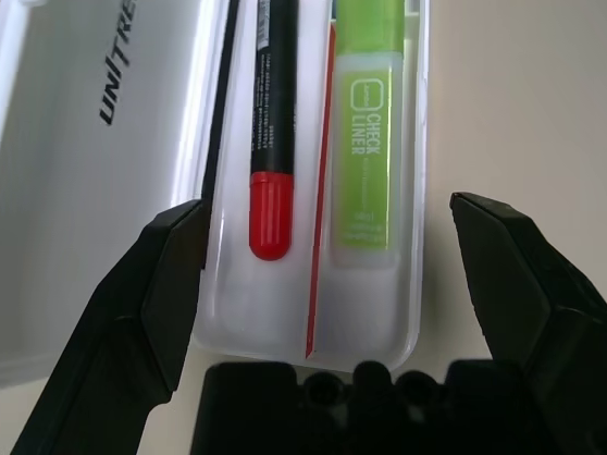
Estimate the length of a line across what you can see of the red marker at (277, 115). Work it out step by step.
Physical size: about 1.6 cm
Opposite edges: (253, 114), (293, 116)
Size in pixels = sqrt((293 - 253)^2 + (116 - 114)^2) = 40 px
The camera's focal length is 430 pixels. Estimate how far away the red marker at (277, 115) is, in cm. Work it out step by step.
Depth = focal length * physical size / size in pixels = 430 * 1.6 / 40 = 17.2 cm
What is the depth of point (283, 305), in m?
0.165
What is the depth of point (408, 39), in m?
0.179
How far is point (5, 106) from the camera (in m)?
0.096
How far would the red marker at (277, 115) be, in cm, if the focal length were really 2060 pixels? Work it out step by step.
Depth = focal length * physical size / size in pixels = 2060 * 1.6 / 40 = 82.4 cm
